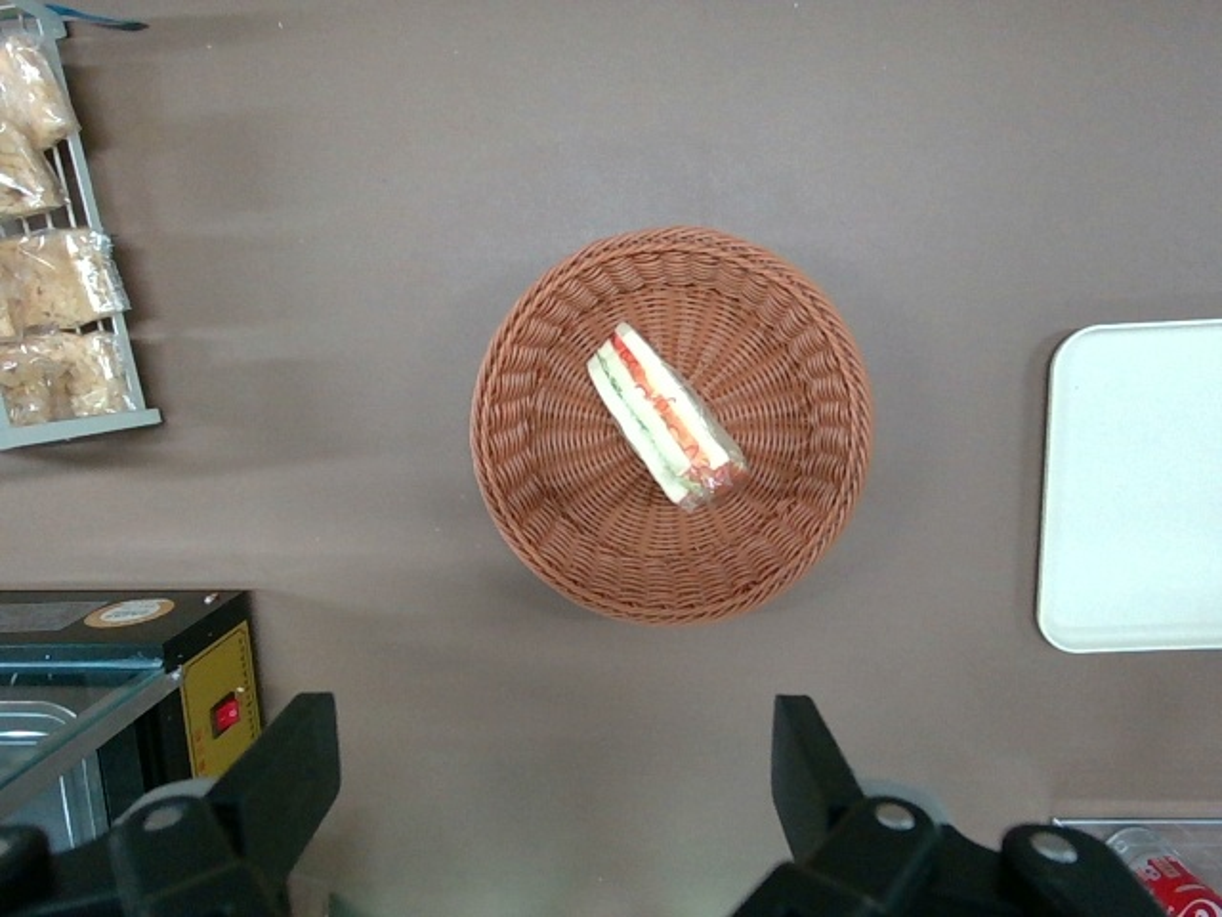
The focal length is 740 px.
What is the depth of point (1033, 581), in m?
0.606
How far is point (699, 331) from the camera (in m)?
0.567
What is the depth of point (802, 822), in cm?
12.3
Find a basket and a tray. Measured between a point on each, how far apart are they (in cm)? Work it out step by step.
Basket: pixel (760, 344), depth ≈ 56.6 cm
Tray: pixel (1131, 553), depth ≈ 59.6 cm
Difference across the image ≈ 34.7 cm
Depth difference = 59.6 - 56.6 = 3.0 cm
Straight-line distance = sqrt(difference across the image^2 + depth difference^2) = sqrt(34.7^2 + 3.0^2) = 34.8 cm
